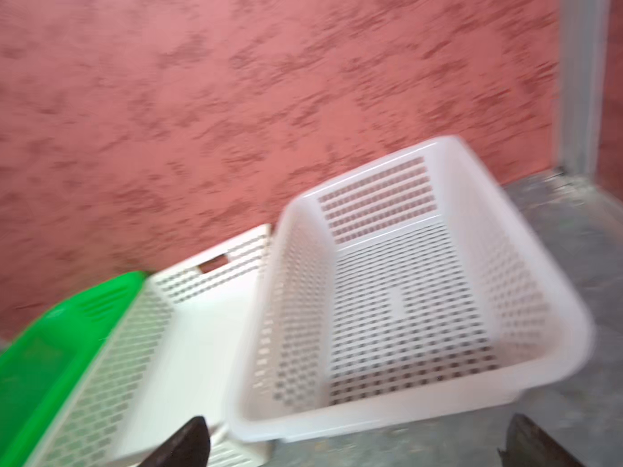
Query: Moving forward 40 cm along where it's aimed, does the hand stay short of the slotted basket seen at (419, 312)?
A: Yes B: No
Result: B
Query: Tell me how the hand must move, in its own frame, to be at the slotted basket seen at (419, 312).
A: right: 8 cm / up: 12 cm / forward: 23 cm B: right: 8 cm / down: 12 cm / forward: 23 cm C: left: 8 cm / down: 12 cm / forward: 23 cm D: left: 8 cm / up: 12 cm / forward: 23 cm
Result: B
